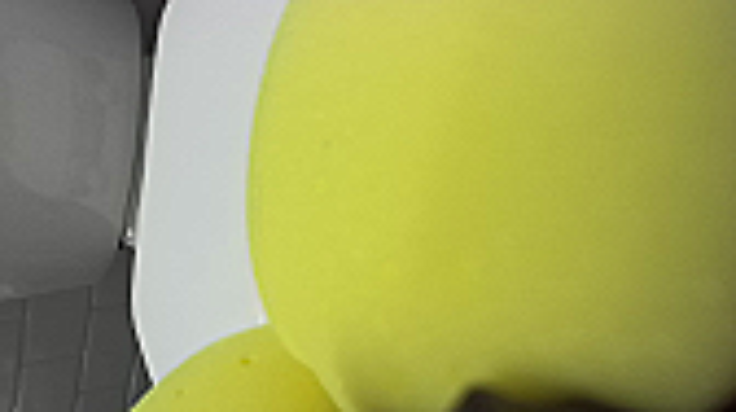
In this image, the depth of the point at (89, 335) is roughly six hundred forty-four millimetres.
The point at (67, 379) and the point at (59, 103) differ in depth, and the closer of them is the point at (59, 103).
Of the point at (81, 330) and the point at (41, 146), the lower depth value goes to the point at (41, 146).
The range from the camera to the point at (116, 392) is seven hundred ten millimetres.
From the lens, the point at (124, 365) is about seven hundred seven millimetres away.
